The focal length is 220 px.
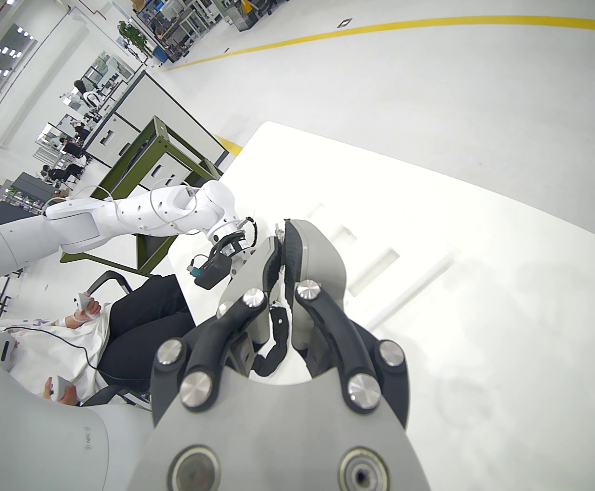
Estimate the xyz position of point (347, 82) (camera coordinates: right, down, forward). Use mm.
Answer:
(446, -1150, 1594)

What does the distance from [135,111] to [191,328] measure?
161.5 centimetres

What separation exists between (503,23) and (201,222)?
77.22 inches

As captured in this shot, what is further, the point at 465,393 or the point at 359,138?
the point at 359,138

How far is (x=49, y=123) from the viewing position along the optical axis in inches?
175.55

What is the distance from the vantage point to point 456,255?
0.321 metres

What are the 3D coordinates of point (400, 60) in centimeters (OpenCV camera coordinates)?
(75.7, -117.9, 139.2)

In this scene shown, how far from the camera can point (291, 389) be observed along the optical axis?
0.061 meters

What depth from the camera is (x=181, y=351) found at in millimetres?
71

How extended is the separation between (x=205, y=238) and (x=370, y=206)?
51.5 centimetres

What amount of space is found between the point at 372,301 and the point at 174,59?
688.8cm

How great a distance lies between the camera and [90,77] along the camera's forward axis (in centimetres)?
447.4

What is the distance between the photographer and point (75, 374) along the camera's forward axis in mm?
710

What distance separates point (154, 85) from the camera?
151.0cm

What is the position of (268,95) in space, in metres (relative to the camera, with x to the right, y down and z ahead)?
(-0.189, -1.407, 2.164)

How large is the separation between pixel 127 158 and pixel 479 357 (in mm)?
1446

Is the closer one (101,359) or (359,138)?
(101,359)

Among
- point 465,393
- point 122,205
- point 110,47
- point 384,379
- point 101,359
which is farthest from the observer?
point 110,47

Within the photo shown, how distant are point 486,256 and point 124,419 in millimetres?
700

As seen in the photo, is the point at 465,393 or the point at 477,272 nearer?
the point at 465,393

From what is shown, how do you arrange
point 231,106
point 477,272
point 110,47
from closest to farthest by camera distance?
1. point 477,272
2. point 231,106
3. point 110,47

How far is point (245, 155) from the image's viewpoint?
29.49 inches

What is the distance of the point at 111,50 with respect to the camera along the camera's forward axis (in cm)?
463.5
